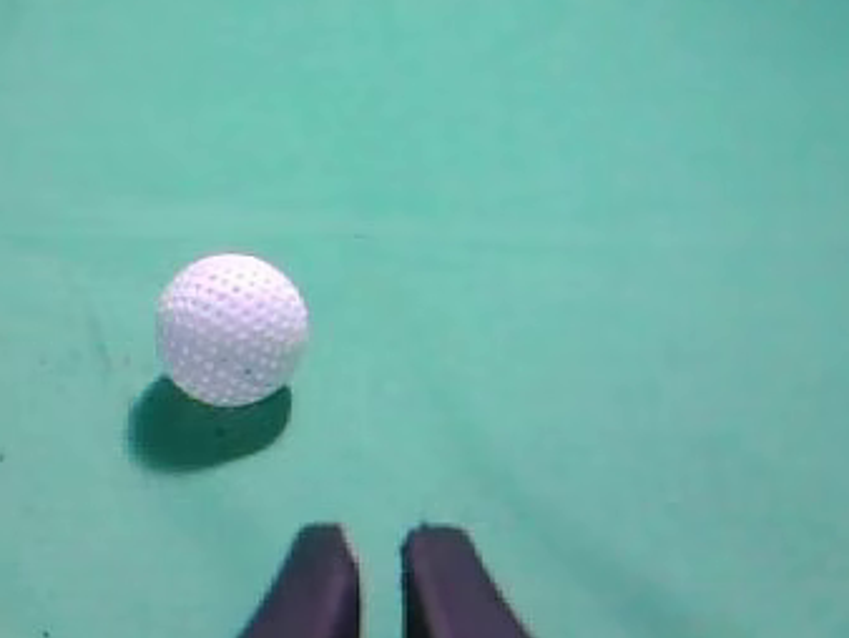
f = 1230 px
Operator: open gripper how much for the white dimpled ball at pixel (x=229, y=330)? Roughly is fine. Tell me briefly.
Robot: It's about 4 cm across.
